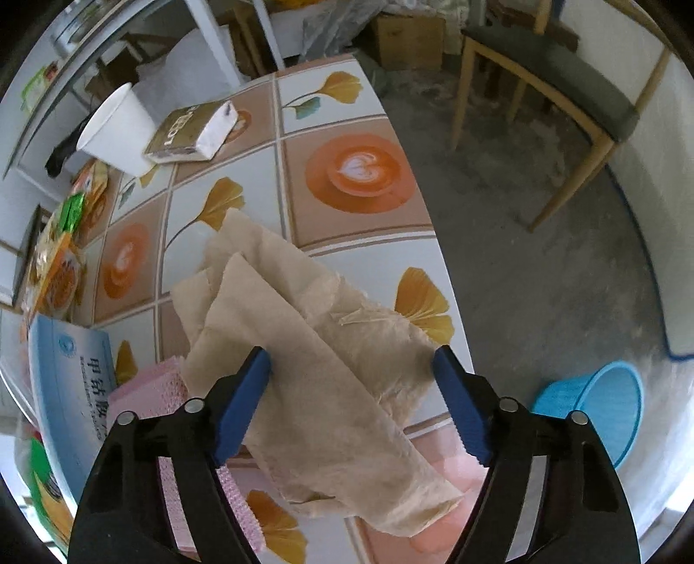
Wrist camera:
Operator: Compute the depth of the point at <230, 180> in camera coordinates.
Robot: 6.6 in
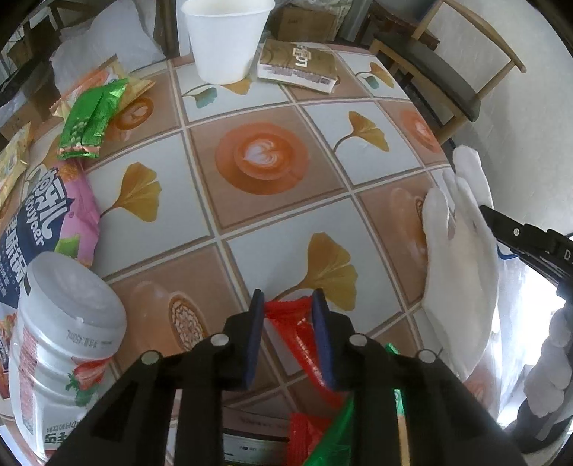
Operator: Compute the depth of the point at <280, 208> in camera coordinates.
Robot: 5.9 in
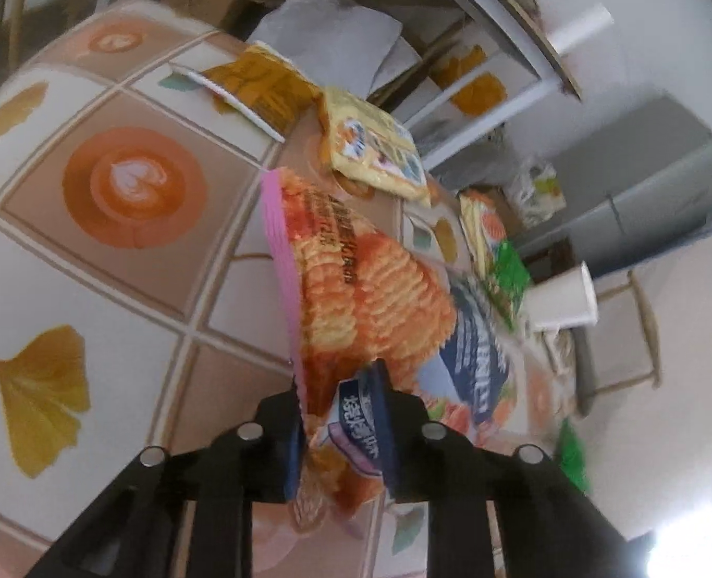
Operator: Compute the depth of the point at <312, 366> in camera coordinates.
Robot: 4.0 in
